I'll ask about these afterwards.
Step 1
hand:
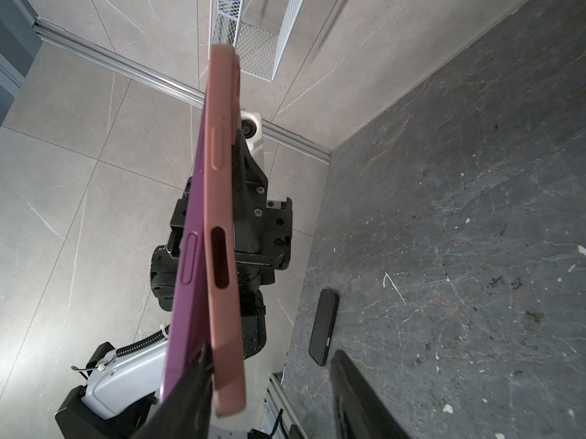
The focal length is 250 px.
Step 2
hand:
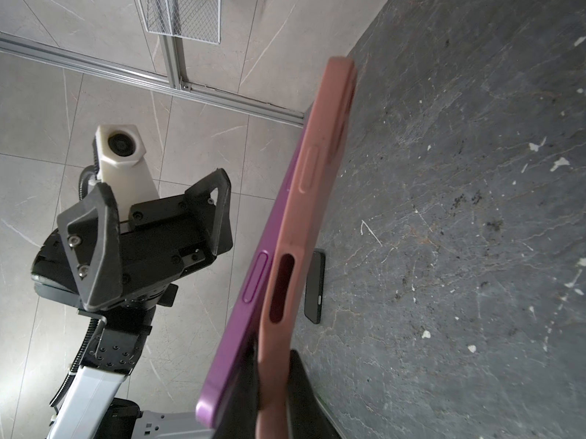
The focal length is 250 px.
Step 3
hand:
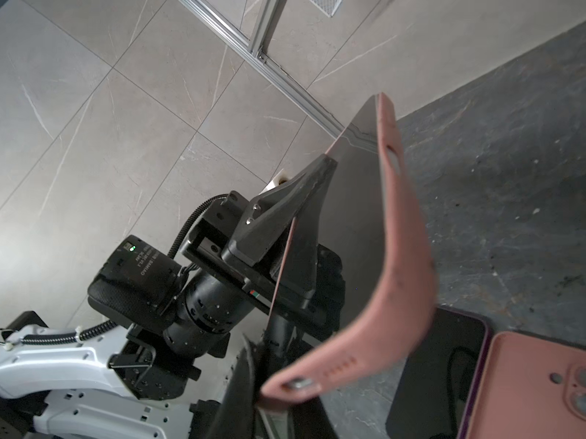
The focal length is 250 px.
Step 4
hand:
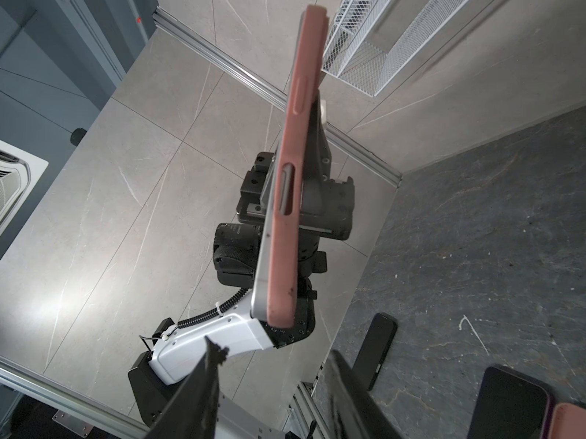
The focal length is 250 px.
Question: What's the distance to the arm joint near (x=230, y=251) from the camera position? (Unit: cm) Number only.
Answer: 26.4

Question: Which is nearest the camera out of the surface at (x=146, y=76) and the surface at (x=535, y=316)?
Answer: surface at (x=535, y=316)

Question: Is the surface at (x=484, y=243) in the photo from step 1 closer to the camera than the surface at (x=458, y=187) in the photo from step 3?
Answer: Yes

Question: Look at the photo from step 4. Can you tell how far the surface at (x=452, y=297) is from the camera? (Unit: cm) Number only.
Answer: 47.9

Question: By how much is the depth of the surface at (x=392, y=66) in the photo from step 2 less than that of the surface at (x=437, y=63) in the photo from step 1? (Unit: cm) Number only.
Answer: 6.9

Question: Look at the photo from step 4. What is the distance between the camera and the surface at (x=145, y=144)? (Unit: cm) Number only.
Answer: 71.9

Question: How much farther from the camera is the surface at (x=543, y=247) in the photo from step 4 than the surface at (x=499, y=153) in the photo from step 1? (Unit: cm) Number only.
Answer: 5.5

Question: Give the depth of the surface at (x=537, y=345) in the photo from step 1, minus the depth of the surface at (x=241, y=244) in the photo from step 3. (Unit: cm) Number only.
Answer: 10.1

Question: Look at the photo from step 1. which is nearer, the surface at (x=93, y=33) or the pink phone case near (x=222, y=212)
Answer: pink phone case near (x=222, y=212)

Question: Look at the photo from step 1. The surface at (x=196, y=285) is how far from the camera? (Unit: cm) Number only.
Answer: 8.6

